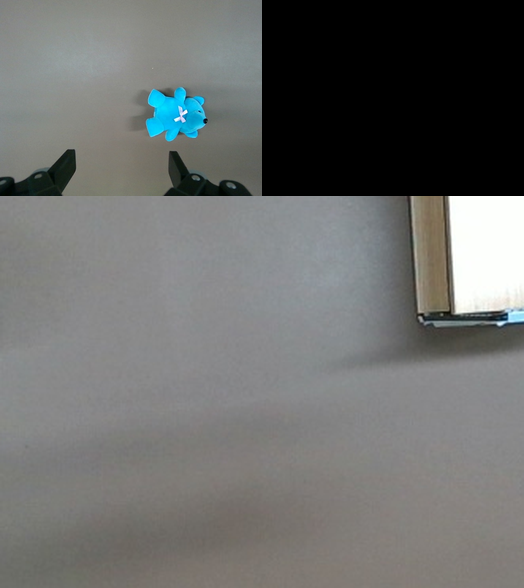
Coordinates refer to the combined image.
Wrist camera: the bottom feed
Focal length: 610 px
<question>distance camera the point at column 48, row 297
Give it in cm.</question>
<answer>64.3 cm.</answer>
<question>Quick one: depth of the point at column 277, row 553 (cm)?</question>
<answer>66.0 cm.</answer>
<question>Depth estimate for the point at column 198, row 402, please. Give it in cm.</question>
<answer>64.6 cm.</answer>
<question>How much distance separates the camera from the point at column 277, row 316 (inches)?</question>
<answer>24.8 in.</answer>
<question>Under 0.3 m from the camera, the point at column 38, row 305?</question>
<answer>No.</answer>
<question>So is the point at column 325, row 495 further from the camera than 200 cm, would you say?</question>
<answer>No.</answer>
